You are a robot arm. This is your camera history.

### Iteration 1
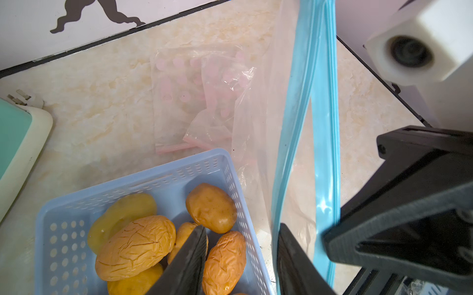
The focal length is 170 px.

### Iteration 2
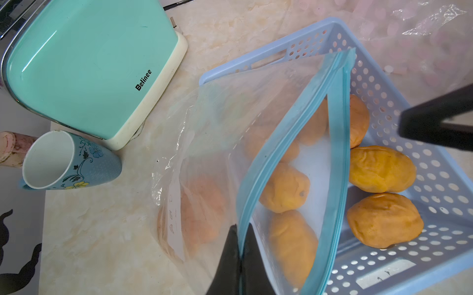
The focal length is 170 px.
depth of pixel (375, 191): 237 mm
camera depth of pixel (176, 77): 375 mm
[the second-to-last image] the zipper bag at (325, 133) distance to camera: 93 mm
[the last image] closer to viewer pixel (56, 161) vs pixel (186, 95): pixel (56, 161)
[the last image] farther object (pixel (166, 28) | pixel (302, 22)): pixel (302, 22)
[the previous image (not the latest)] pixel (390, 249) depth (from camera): 97 mm
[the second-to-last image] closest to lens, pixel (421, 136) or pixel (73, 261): pixel (421, 136)
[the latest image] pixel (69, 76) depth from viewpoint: 217 mm
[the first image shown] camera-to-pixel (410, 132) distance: 124 mm
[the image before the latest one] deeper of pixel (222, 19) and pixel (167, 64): pixel (222, 19)
